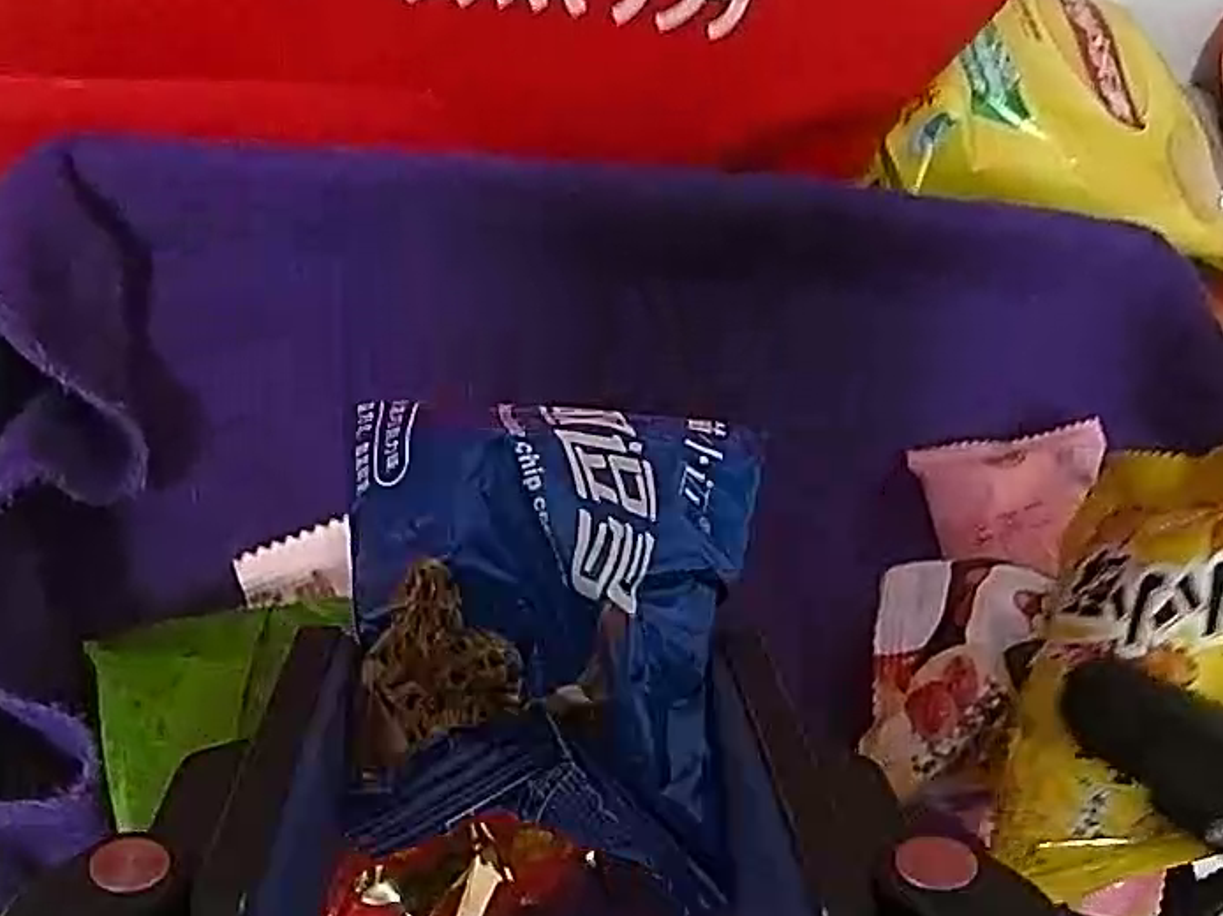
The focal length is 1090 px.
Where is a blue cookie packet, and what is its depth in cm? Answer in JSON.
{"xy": [591, 539], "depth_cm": 11.9}
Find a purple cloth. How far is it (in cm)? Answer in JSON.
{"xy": [198, 309], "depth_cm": 22.9}
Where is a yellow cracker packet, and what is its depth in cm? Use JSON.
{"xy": [1178, 539], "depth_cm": 15.9}
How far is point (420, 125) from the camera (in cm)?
22.9
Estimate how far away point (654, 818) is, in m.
0.108
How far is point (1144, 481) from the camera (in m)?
0.171
